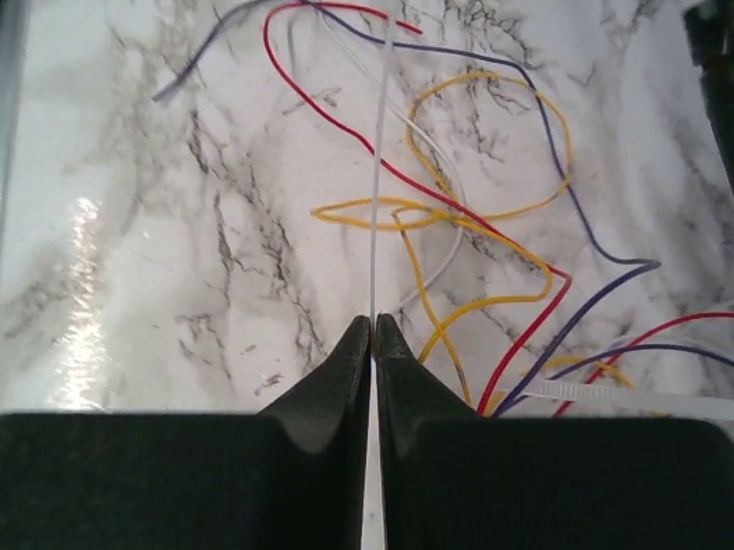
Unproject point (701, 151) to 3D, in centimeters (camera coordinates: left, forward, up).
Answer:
(-16.2, 25.8, 6.0)

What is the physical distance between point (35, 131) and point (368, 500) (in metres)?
0.202

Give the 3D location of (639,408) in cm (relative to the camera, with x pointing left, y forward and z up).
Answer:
(-11.1, 21.8, -5.4)

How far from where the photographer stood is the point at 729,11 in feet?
0.280

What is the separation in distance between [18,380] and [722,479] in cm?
22.0

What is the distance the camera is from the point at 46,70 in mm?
230

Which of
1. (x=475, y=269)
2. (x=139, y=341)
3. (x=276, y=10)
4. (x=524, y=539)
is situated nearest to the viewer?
(x=524, y=539)

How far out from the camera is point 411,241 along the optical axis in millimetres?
227

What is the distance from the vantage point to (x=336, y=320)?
214 millimetres

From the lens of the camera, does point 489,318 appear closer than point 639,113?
Yes

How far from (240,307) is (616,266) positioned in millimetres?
160

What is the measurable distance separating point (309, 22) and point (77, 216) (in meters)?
0.133

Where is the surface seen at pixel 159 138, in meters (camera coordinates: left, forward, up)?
(0.086, 0.227, 0.057)

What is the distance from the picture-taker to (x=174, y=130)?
229 millimetres

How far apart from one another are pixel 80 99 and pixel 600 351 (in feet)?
0.788

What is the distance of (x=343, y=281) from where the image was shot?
21.9 centimetres

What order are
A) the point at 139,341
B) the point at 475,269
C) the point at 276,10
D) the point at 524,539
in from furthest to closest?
the point at 276,10
the point at 475,269
the point at 139,341
the point at 524,539

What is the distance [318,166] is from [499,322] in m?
0.100

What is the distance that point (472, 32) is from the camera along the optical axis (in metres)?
0.261

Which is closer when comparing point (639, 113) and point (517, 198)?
point (517, 198)

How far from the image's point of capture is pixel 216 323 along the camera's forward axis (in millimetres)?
209

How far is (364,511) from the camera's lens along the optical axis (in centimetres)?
9.6

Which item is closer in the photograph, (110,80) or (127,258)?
(127,258)
